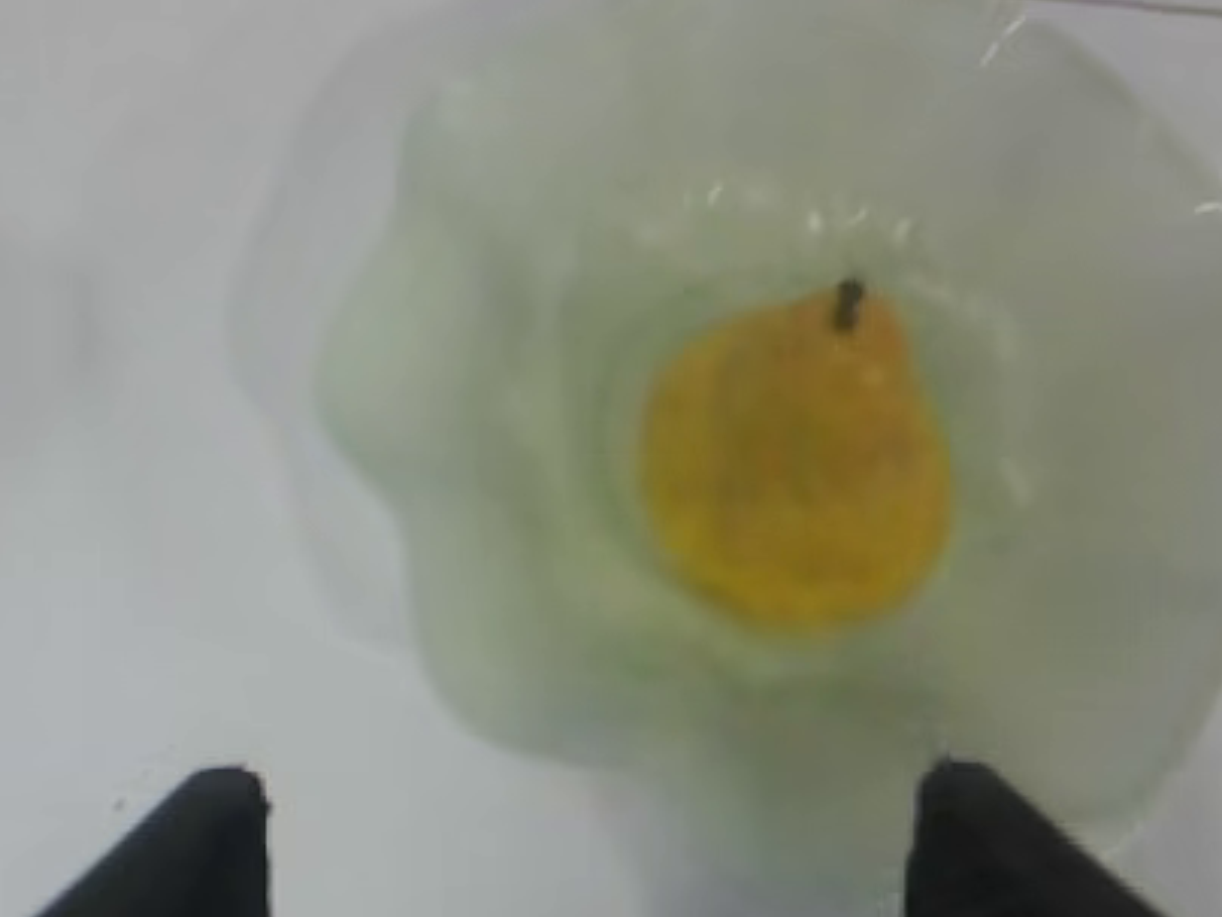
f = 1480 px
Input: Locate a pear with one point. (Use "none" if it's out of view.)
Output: (793,461)
